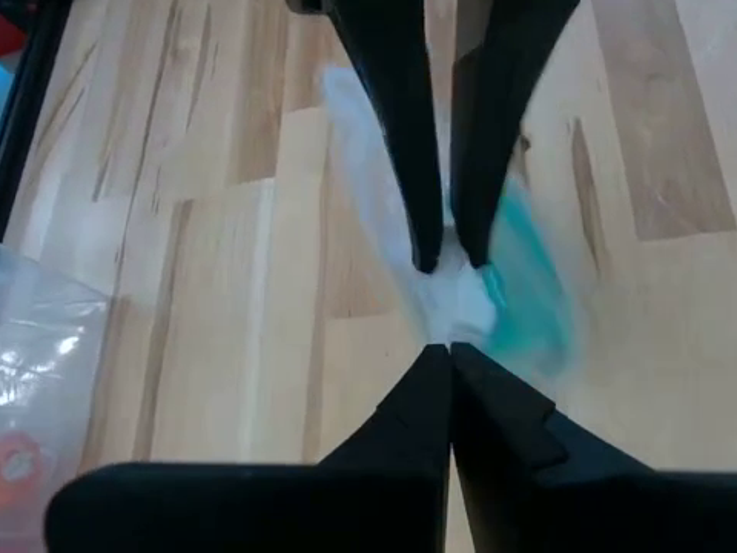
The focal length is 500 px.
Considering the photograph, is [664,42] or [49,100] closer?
[664,42]

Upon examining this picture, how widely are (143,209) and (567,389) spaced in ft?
1.09

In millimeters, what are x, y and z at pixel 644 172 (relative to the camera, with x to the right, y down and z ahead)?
(150, -56, 264)

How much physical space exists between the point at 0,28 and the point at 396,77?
65.7 centimetres

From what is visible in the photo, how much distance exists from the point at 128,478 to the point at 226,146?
1.247ft

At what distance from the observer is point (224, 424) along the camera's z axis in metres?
0.30

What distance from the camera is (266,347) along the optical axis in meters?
0.31

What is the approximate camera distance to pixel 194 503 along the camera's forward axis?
3.6 centimetres

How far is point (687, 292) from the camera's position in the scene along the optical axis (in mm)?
236

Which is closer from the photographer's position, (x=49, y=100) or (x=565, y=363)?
(x=565, y=363)

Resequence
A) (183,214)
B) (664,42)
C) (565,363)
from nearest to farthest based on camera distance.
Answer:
(565,363)
(664,42)
(183,214)

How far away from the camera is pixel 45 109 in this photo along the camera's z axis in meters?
0.50

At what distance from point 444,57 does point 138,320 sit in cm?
28.2

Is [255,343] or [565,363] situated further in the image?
[255,343]

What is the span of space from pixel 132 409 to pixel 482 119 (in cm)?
31.2

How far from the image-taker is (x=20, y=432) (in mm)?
307

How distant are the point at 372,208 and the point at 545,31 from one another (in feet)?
0.71

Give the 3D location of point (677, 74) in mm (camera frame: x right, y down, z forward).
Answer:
(177, -115, 275)

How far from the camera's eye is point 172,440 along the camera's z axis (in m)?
0.32

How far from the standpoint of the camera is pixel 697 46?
10.90 inches

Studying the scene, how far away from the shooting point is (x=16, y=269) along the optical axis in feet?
1.02

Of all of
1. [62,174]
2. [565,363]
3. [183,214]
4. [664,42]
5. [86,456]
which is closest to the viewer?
[565,363]

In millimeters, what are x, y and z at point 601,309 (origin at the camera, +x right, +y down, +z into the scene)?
(119, 17, 248)
